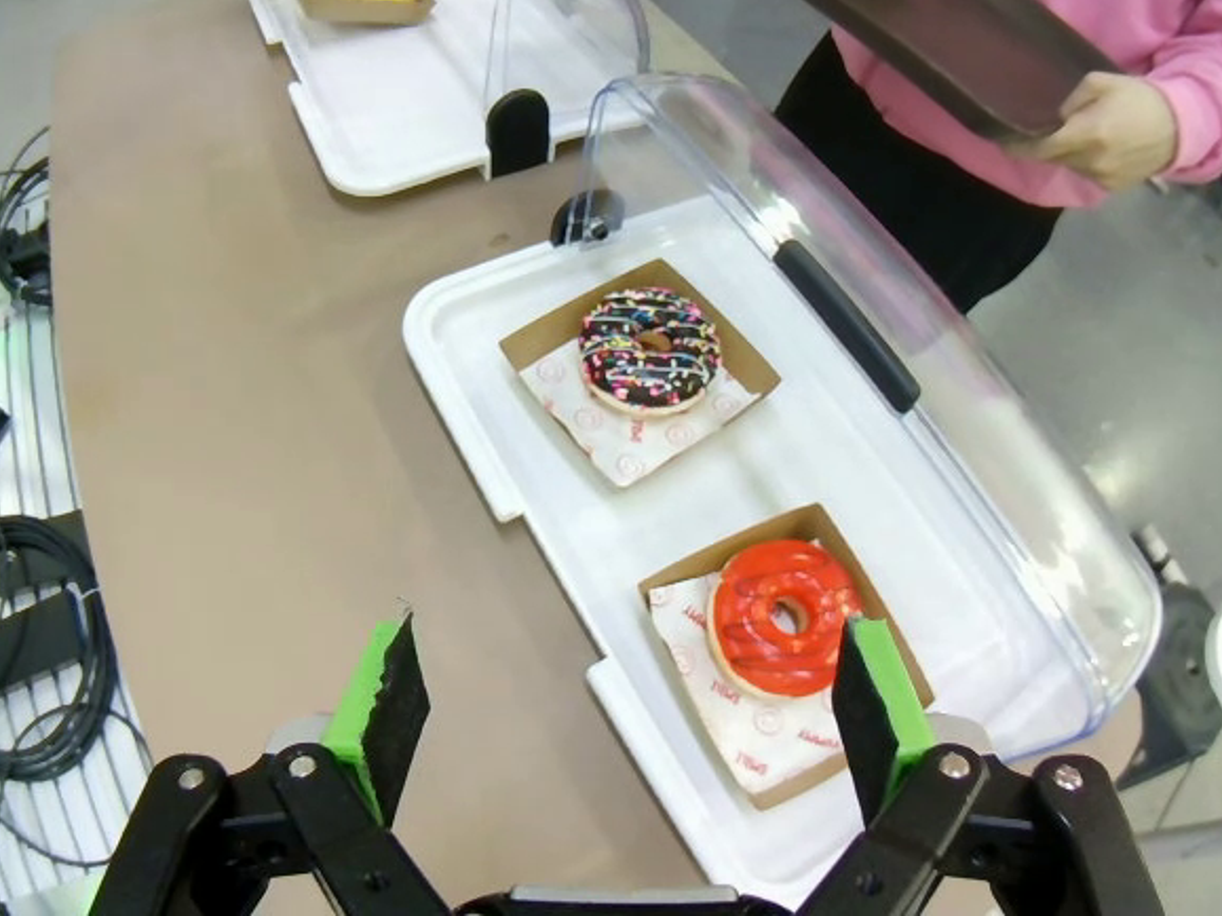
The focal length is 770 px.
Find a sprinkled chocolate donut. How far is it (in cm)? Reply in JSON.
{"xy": [646, 340], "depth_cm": 49.5}
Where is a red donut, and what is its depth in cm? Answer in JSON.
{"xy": [784, 577], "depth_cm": 42.0}
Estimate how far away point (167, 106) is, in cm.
62.1
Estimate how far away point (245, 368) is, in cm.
49.1
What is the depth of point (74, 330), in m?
0.488
